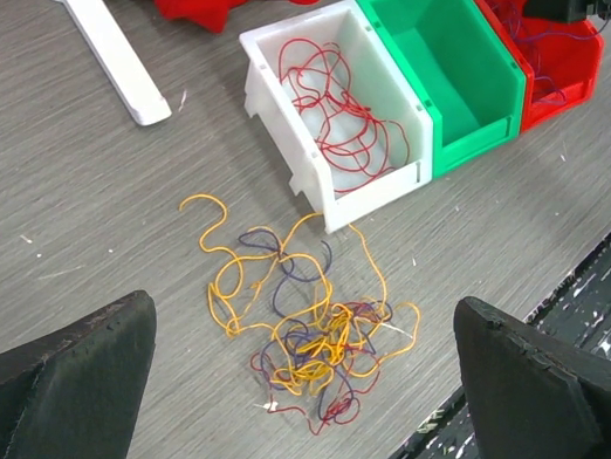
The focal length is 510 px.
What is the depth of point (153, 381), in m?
0.41
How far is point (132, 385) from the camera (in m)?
0.13
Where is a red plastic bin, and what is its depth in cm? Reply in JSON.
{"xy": [557, 50], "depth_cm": 57.0}
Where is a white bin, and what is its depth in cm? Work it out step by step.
Position in the image: (337, 22)
Endpoints: (284, 20), (389, 202)
Apparent size = √((389 − 284)² + (202 − 20)²) = 210 px
Physical size ≈ 18.7 cm
Depth = focal length × physical size ÷ apparent size = 510 × 18.7 ÷ 210 = 45.4 cm
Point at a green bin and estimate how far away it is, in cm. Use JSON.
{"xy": [454, 60], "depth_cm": 54.7}
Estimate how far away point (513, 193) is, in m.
0.54
